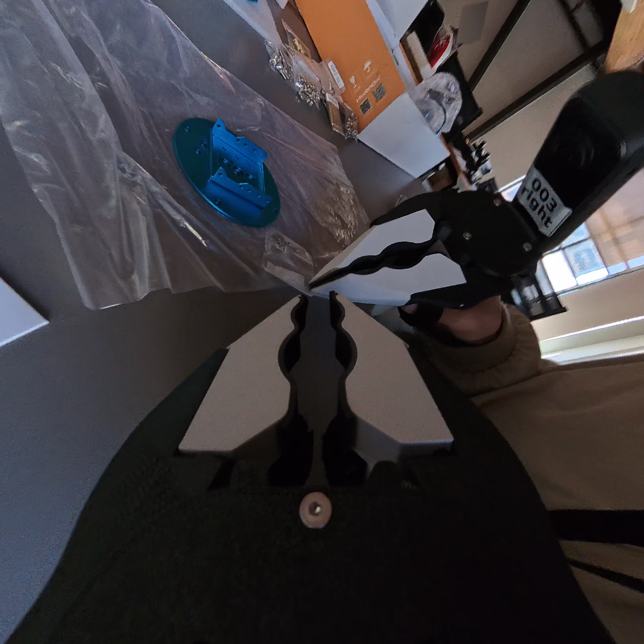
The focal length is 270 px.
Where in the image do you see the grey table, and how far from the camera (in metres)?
(104, 383), 0.101 metres

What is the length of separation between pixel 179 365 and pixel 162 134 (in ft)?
0.444

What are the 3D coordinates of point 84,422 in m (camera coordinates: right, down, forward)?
(-0.082, 0.035, 0.093)

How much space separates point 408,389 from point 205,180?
0.557 ft

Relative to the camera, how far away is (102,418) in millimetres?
97

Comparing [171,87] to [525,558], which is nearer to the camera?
[525,558]

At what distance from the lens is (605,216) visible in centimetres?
462.5

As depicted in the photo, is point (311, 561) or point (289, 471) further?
point (289, 471)

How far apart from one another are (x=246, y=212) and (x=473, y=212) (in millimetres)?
160

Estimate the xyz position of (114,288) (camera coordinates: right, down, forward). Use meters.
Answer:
(-0.086, -0.014, 0.112)

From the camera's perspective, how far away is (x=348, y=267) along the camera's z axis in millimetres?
178

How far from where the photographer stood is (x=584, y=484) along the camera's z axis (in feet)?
0.649

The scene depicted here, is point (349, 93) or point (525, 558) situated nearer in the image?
point (525, 558)

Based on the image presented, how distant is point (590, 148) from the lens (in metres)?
0.127

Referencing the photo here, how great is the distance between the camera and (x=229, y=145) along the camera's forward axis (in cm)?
19.3

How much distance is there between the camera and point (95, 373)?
0.326 feet

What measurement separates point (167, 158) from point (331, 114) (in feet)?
0.941

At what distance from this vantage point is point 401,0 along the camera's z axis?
606mm
